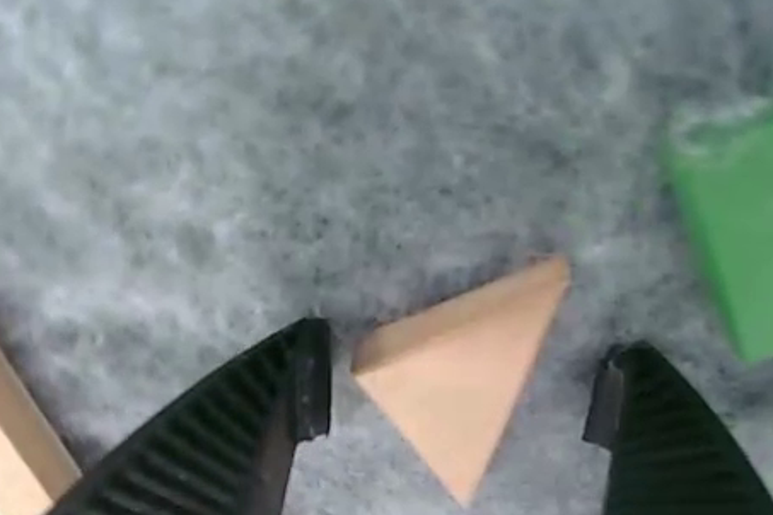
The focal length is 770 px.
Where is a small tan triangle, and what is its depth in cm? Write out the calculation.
Position in the image: (463, 367)
Opposite edges: (389, 324), (522, 385)
Apparent size = √((522 − 389)² + (385 − 324)²) = 146 px
Real size ≈ 2.1 cm
Distance from the camera = focal length × real size ÷ apparent size = 770 × 2.1 ÷ 146 = 11.1 cm
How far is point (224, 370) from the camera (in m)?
0.10
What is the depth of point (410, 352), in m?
0.11
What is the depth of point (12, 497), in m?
0.12
